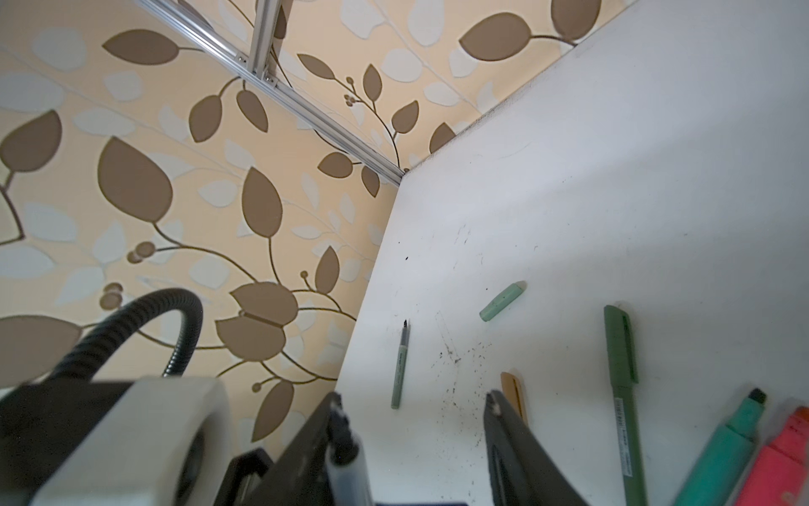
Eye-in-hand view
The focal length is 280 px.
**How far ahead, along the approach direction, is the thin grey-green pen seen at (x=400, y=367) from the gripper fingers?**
24.6 centimetres

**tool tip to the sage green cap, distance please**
25.4 centimetres

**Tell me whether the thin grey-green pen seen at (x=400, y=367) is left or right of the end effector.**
Left

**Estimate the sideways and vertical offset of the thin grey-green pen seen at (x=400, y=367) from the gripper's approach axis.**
1.7 centimetres to the left, 25.4 centimetres down

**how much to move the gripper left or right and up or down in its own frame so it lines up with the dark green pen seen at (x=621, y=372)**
15.5 centimetres to the right, 8.3 centimetres down

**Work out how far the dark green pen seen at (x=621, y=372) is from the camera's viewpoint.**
21.0 centimetres

